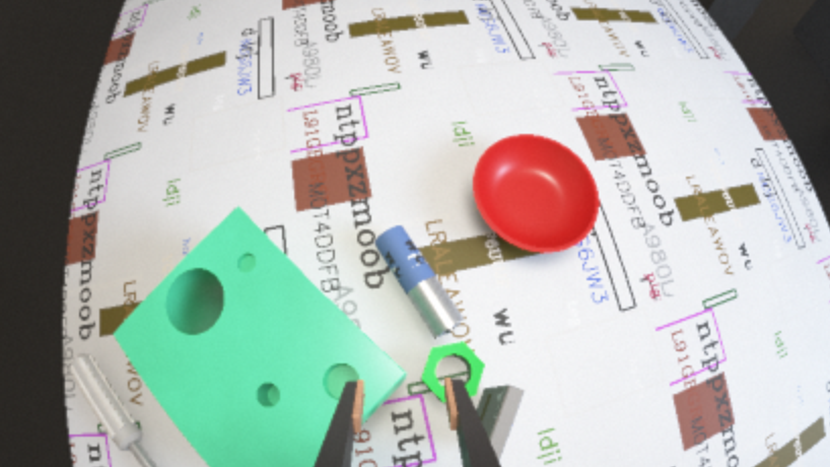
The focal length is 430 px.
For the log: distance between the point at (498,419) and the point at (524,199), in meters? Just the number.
0.157
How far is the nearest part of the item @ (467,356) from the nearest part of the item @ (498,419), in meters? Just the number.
0.006
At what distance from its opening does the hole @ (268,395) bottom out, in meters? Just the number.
0.018
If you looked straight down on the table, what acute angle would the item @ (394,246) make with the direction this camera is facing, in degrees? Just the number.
36
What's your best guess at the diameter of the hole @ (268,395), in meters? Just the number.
0.012
